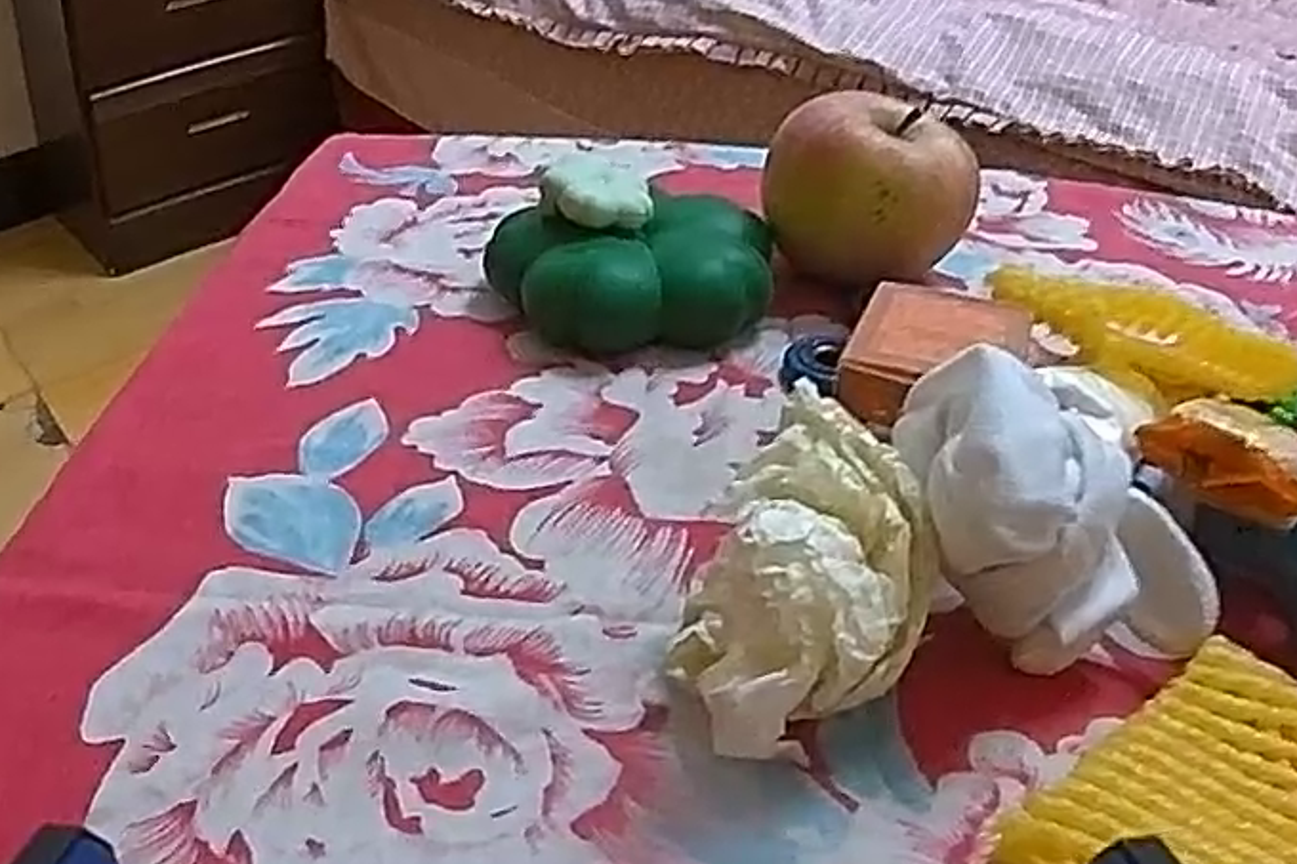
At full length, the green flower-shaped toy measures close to 9.2 centimetres.
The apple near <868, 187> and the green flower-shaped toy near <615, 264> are 8.7 centimetres apart.
